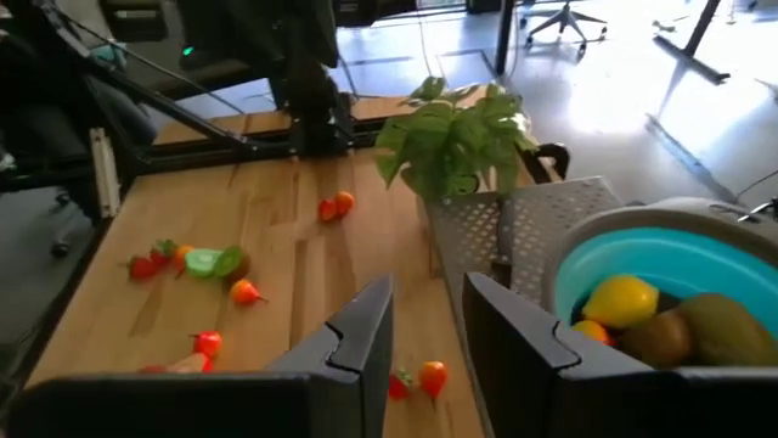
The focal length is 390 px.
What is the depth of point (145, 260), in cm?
56.3
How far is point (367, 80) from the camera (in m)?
2.735
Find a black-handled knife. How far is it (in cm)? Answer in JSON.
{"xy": [503, 262], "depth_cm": 37.8}
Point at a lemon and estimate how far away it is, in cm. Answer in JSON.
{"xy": [620, 305], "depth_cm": 30.6}
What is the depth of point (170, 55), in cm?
96.0
